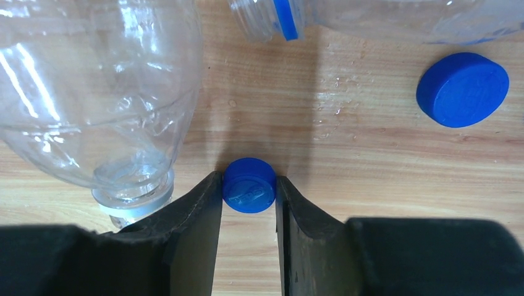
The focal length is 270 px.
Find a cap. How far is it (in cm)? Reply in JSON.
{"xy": [463, 89], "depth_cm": 10.6}
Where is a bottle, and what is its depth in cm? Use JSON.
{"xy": [101, 57], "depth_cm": 10.4}
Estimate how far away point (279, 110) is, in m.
0.126
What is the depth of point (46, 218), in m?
0.174
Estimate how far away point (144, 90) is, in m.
0.110
